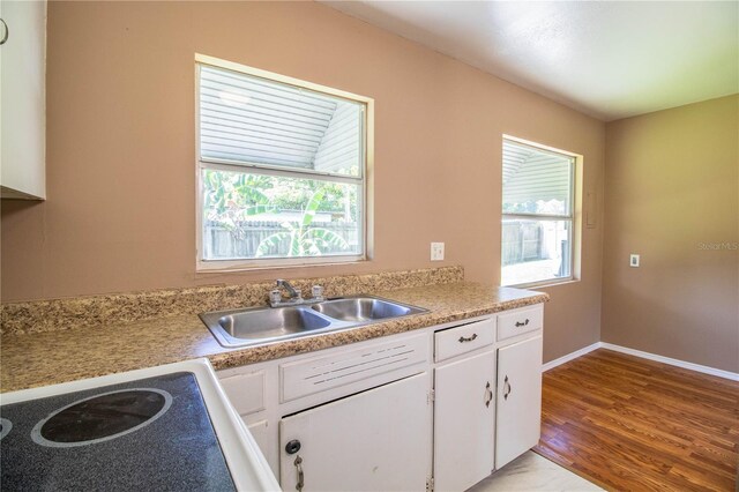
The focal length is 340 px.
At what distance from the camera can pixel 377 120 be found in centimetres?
191

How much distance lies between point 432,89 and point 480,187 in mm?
749

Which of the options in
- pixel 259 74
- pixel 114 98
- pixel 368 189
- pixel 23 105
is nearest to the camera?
pixel 23 105

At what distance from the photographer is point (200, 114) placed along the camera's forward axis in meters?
1.49

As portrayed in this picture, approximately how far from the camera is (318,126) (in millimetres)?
1822

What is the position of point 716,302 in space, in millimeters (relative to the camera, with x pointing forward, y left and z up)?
(2895, -2933, -473)

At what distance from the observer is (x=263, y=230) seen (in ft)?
5.45

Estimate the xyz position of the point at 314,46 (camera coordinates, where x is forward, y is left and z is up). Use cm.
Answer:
(169, 27, 98)

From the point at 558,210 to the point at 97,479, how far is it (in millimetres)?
3552

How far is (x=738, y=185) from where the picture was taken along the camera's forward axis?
2766mm

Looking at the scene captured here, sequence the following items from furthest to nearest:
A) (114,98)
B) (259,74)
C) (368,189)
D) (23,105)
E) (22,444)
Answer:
(368,189) > (259,74) > (114,98) > (23,105) > (22,444)

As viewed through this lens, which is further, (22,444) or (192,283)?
(192,283)

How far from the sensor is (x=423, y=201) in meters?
2.11

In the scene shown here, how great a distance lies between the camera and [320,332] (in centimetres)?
114

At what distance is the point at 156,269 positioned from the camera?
4.41ft

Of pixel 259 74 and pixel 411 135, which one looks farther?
pixel 411 135

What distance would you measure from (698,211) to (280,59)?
11.8 ft

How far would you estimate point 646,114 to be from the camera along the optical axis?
3.26 m

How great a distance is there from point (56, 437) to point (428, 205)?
6.24 feet

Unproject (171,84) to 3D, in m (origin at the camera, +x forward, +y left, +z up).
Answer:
(1.35, 0.78, 0.64)

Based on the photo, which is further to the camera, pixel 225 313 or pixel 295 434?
pixel 225 313

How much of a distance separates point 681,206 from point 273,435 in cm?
382

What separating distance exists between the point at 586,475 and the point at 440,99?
2250 mm
